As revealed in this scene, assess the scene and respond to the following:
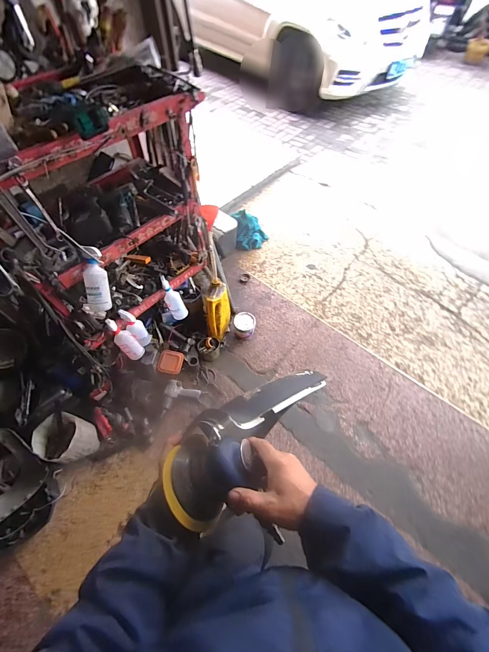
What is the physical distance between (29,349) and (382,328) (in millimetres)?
1861

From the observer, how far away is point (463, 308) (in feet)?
6.18

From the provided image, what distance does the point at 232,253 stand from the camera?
2091mm

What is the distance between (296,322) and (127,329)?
992 mm

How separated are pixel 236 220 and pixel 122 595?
202.5 cm

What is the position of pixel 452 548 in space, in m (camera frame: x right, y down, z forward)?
(0.850, 0.909, 1.182)

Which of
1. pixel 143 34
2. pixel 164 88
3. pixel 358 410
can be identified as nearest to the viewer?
pixel 164 88

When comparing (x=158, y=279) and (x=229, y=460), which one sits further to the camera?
(x=158, y=279)

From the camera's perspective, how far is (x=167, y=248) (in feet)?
4.62

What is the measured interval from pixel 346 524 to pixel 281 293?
5.465ft

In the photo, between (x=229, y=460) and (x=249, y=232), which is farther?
(x=249, y=232)

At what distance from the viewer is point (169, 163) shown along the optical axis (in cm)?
118.9

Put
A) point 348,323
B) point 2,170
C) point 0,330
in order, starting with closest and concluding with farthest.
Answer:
point 2,170 → point 0,330 → point 348,323

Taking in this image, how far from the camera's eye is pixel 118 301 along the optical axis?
1224 mm

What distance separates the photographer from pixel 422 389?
158.4 cm

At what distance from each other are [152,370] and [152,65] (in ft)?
3.96

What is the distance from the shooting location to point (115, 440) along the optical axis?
135.3 cm

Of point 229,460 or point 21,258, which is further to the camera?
point 21,258

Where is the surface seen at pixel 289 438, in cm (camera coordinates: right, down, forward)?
(21.8, 54.5, 139.9)

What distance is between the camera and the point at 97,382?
1.35 metres

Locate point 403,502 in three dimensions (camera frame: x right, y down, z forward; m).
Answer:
(0.696, 0.772, 1.262)

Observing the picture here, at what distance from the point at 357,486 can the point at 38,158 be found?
1.64m

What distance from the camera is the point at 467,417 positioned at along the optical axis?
150.1 centimetres
